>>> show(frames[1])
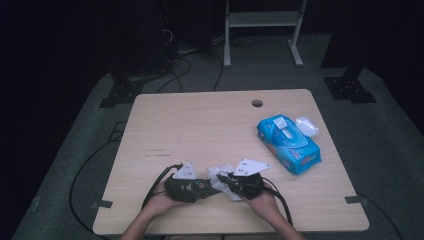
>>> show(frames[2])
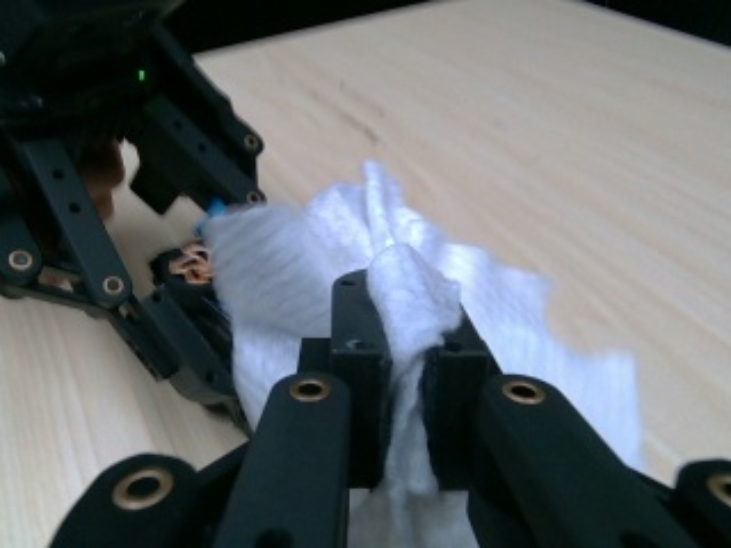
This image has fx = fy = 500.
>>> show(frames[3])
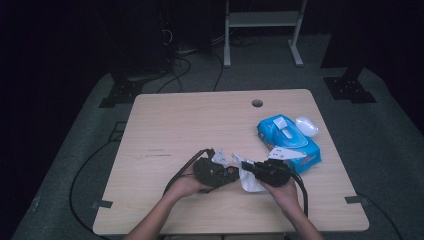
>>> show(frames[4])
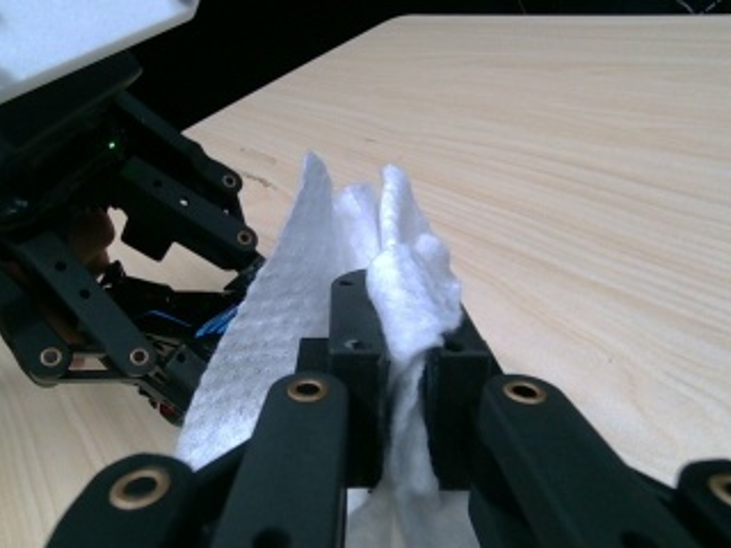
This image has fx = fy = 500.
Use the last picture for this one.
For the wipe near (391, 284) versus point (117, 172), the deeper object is point (117, 172).
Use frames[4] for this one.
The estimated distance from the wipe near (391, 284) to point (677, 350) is 5.9 in.
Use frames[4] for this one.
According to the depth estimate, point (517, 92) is 15.1 in from the camera.
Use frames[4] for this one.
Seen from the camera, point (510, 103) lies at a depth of 14.7 in.
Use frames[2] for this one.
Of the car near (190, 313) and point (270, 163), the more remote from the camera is point (270, 163).
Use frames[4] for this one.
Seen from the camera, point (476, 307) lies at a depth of 9.0 in.
